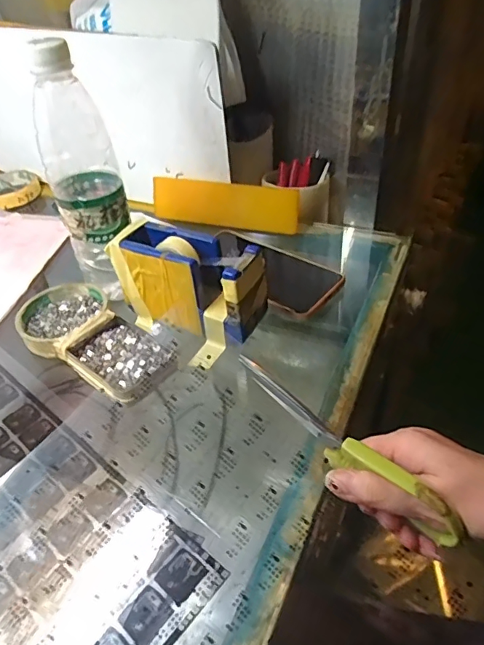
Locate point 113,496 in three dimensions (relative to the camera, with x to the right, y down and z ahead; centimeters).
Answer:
(-8.7, 11.8, 32.1)

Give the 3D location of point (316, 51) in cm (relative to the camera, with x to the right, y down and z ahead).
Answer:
(8.7, -31.7, 56.1)

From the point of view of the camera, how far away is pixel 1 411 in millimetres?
391

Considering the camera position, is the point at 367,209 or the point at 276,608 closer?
the point at 276,608

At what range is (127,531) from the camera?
11.93 inches

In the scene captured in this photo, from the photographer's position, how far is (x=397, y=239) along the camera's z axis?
536mm

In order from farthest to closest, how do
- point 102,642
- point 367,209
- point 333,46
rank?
point 367,209
point 333,46
point 102,642

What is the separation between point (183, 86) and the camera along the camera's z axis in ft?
1.704

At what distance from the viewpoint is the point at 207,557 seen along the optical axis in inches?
11.19

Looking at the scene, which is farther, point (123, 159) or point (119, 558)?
point (123, 159)

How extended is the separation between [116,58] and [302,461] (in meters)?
0.488

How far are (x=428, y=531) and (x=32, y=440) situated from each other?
28.8cm

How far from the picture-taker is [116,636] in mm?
258

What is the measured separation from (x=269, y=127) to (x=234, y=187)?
11.8 cm

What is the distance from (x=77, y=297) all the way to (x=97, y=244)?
0.071 metres

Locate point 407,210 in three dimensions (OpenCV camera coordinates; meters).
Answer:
(0.230, -0.154, 0.658)

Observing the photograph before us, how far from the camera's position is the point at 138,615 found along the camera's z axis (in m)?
0.264

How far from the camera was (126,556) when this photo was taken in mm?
293

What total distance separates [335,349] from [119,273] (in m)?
0.335

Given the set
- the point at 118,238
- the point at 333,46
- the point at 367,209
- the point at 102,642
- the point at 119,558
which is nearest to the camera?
the point at 102,642

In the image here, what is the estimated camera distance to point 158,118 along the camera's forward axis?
0.568 m

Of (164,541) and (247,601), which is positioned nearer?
(247,601)

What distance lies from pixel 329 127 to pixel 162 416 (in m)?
0.464
